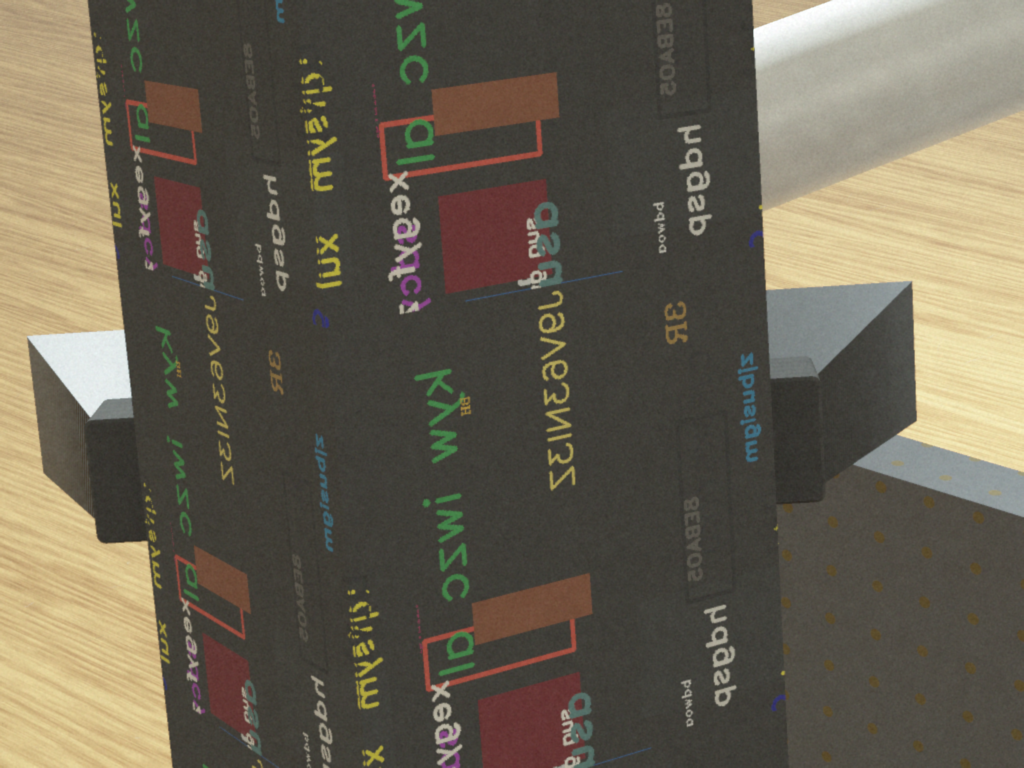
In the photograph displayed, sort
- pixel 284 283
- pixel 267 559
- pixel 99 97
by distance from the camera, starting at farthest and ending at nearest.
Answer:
pixel 99 97 → pixel 267 559 → pixel 284 283

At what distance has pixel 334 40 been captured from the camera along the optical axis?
30.0 centimetres

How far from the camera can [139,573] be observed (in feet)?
7.57

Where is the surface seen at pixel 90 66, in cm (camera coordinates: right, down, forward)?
(-66.9, -50.4, 391.4)

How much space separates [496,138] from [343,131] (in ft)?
0.07

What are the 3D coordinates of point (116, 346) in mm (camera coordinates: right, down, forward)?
(-67, -6, 421)

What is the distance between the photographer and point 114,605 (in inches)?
88.58

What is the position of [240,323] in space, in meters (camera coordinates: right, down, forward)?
(-0.036, -0.008, 0.329)

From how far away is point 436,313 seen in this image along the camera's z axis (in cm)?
31.4

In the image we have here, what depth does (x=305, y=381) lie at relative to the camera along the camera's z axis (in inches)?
12.39

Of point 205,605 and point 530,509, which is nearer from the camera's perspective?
point 530,509

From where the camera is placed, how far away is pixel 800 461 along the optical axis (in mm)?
376

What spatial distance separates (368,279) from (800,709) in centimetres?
31.8

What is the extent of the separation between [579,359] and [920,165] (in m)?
3.08

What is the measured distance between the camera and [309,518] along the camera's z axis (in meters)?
0.32

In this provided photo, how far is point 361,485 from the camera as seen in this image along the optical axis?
31.3 centimetres

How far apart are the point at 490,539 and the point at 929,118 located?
0.31 metres

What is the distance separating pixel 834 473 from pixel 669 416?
61 millimetres

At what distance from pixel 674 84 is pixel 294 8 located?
5.6cm

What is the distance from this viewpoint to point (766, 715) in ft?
1.16

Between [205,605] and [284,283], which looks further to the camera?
[205,605]

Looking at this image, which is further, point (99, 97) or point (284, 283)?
point (99, 97)

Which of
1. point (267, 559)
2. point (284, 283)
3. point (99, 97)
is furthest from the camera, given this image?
point (99, 97)
